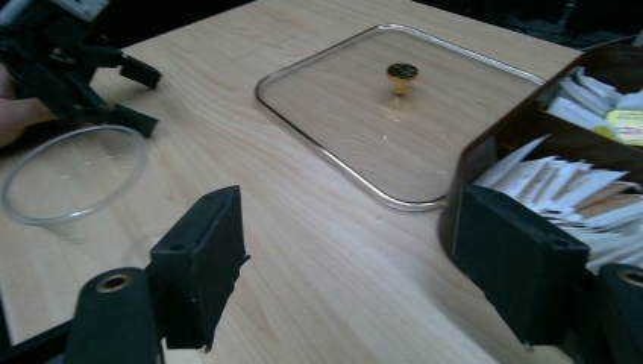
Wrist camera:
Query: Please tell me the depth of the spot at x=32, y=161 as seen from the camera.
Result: 317 mm
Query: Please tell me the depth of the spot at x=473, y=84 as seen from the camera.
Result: 364 mm
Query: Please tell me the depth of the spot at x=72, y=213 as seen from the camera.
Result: 271 mm
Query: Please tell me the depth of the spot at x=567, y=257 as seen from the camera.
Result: 65 mm
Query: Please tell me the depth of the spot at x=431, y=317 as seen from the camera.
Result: 200 mm
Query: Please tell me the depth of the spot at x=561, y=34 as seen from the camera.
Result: 1760 mm
